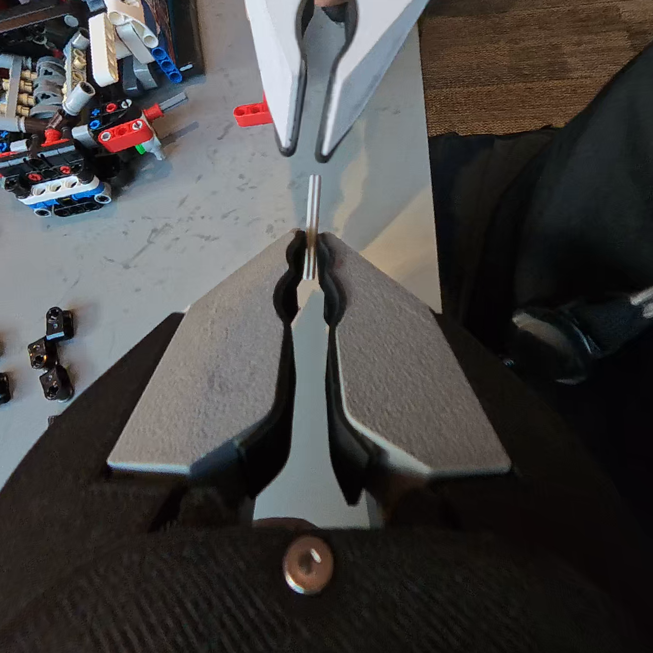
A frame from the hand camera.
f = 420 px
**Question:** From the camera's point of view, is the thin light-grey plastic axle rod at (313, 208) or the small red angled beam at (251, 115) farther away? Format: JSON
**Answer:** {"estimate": "small red angled beam"}

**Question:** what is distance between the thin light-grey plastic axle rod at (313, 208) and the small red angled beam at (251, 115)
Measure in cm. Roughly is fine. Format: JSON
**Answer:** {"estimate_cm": 9}

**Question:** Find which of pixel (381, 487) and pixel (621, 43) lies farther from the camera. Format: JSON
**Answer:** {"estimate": "pixel (621, 43)"}

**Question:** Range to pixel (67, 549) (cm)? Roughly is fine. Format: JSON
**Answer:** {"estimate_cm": 6}

